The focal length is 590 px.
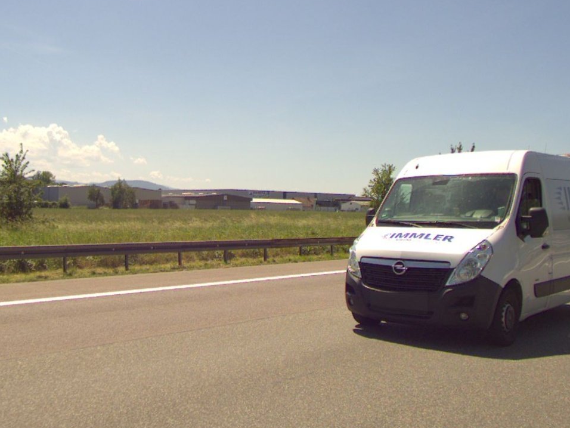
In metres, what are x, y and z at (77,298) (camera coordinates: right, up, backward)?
(-3.69, -1.45, -10.12)

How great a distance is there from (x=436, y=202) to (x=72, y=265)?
9.11 m

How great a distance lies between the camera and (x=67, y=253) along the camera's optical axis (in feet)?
46.0

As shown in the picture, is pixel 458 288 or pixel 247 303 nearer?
pixel 458 288

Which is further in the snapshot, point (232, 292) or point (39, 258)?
point (39, 258)

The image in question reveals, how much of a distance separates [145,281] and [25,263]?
4.57 m

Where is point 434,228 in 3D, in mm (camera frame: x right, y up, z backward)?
(1870, -181, -8227)

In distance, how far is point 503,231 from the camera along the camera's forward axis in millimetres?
7831

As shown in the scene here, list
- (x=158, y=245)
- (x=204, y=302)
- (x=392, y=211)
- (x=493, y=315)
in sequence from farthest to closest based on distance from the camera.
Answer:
(x=158, y=245) → (x=204, y=302) → (x=392, y=211) → (x=493, y=315)

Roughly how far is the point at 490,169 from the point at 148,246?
9986 millimetres

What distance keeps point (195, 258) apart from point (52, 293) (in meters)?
9.69

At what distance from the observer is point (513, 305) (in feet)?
25.6

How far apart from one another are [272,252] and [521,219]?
15672 millimetres

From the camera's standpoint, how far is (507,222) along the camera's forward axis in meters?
7.95

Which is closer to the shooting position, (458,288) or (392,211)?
(458,288)

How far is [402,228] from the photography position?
8.52 m

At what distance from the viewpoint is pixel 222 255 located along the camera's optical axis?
21149 millimetres

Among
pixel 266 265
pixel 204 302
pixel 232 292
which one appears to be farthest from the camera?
pixel 266 265

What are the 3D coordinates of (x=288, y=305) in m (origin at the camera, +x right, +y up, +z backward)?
(0.02, -1.47, -10.04)

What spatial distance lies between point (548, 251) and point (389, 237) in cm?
202

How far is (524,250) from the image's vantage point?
7898 millimetres

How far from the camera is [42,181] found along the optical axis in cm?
2042

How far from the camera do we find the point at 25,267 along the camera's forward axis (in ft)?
49.8
